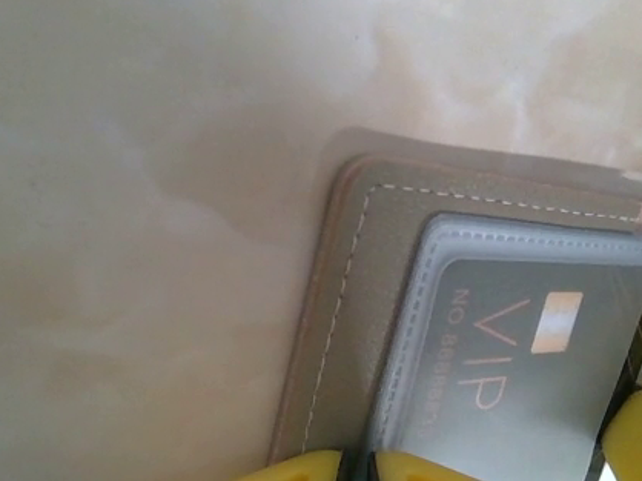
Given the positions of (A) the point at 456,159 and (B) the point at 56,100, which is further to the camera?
(A) the point at 456,159

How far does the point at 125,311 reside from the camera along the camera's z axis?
0.232ft

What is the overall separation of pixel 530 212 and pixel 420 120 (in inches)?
1.04

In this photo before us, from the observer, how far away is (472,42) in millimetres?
80

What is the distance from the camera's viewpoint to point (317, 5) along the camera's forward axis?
68 mm

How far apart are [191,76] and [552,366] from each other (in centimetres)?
7.6

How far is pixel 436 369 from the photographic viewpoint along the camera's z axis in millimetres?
90

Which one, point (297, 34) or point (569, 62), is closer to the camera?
point (297, 34)

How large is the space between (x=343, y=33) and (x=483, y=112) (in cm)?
2.5

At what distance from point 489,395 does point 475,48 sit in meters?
0.054

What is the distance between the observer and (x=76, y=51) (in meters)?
0.059

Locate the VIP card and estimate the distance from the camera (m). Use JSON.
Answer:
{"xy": [518, 361], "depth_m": 0.098}

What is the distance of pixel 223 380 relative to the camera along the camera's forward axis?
80 mm

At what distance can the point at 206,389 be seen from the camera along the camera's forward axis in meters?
0.079

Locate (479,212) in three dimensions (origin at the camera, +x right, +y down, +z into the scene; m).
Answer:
(0.023, -0.004, 0.088)

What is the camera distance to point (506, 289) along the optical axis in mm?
91

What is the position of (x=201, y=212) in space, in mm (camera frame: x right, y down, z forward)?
(-14, -3, 71)
